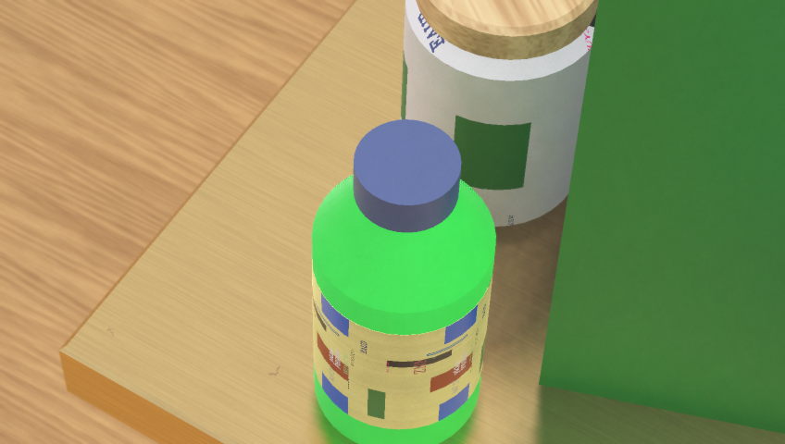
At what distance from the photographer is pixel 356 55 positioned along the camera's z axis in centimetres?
74.4

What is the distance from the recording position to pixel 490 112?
64.4cm

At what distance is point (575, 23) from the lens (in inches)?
24.58

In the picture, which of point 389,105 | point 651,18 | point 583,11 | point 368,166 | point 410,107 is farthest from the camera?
point 389,105

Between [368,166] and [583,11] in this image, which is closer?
[368,166]

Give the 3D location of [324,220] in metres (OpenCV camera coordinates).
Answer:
(-0.020, 0.000, 0.594)

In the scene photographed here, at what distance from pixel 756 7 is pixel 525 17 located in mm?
127

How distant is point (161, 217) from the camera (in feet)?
5.973

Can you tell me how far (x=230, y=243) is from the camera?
2.279 feet

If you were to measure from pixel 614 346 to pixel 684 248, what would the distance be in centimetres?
6.0

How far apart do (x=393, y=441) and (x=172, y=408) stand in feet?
0.239

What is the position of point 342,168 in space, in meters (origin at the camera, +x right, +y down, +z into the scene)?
(-0.017, -0.019, 0.714)

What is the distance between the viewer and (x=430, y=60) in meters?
0.639

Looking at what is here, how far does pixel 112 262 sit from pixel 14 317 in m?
0.099

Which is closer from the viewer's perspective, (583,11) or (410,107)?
(583,11)

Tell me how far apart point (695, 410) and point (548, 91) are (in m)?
0.114

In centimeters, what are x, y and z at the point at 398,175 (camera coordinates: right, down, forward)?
(0.2, -1.3, 56.7)

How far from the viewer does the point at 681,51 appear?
522 mm

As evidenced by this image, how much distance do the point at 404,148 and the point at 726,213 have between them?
0.300ft

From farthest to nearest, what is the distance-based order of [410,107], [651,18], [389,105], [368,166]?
[389,105] > [410,107] > [368,166] > [651,18]

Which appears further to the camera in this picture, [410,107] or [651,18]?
[410,107]

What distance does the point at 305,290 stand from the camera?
2.244ft

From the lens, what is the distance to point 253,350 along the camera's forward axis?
670 mm
